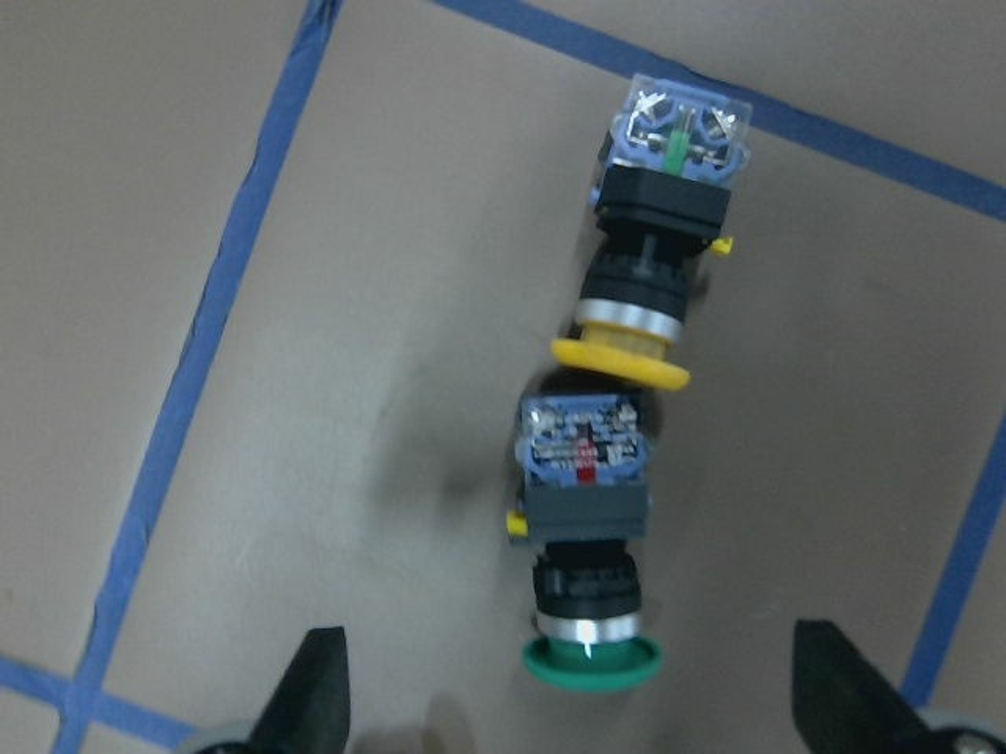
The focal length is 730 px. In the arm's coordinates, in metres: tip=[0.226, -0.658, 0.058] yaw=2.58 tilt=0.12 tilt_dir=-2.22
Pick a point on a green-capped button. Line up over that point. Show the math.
Green-capped button: at (585, 605)
Going straight down, the gripper lands at: (554, 597)
Offset right in the picture ≈ 0.008 m
Offset up in the picture ≈ -0.002 m
Picture right, in the arm's axes = (cos(yaw), sin(yaw)) = (cos(2.58), sin(2.58)) = (-0.846, 0.533)
Picture up, in the arm's axes = (-sin(yaw), cos(yaw)) = (-0.533, -0.846)
Move = offset right · picture right + offset up · picture up = 0.008 · (-0.846, 0.533) + (-0.002) · (-0.533, -0.846) = (-0.006, 0.006) m
New position = tip + move = (0.226, -0.658) + (-0.006, 0.006) = (0.220, -0.652) m
Distance to move = √((-0.006)² + 0.006²) = 0.008 m
Lined up to begin with (within 0.02 m)? 0.008 < 0.02, so yes
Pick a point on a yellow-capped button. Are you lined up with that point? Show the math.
Yellow-capped button: at (645, 267)
Going straight down, the gripper lands at: (554, 597)
Offset right in the picture ≈ 0.025 m
Offset up in the picture ≈ 0.086 m
Picture right, in the arm's axes = (cos(yaw), sin(yaw)) = (cos(2.58), sin(2.58)) = (-0.846, 0.533)
Picture up, in the arm's axes = (-sin(yaw), cos(yaw)) = (-0.533, -0.846)
Move = offset right · picture right + offset up · picture up = 0.025 · (-0.846, 0.533) + 0.086 · (-0.533, -0.846) = (-0.067, -0.059) m
New position = tip + move = (0.226, -0.658) + (-0.067, -0.059) = (0.159, -0.717) m
Distance to move = √((-0.067)² + (-0.059)²) = 0.089 m
Lined up (within 0.02 m)? 0.089 ≥ 0.02, so no
